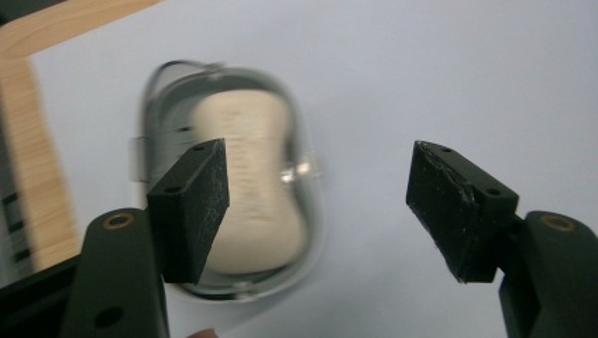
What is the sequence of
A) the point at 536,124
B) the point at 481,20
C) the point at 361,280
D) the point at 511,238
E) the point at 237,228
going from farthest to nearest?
the point at 481,20 > the point at 536,124 > the point at 361,280 > the point at 237,228 > the point at 511,238

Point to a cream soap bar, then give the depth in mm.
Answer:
[254, 169], 159 mm

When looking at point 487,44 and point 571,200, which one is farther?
point 487,44

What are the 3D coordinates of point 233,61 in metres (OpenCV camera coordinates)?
(-0.049, -0.080, 0.227)

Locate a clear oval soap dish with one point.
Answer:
(164, 90)

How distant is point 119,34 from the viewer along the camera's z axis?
23.2cm

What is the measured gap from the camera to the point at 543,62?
22.5 centimetres

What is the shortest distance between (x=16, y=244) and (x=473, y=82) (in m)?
0.32

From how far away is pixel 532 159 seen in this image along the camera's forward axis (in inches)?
8.04

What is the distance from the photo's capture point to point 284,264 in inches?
6.46

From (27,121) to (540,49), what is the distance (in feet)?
1.23

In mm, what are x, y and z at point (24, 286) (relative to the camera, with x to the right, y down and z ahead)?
(-56, 24, 63)

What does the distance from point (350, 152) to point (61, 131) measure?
0.648 ft

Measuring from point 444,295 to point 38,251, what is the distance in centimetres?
24.5

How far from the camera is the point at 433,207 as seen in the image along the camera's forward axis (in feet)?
0.31

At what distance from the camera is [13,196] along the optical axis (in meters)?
0.19

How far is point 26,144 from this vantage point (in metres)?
0.20

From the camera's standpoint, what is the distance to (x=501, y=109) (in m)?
0.21

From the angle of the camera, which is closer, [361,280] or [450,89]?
[361,280]
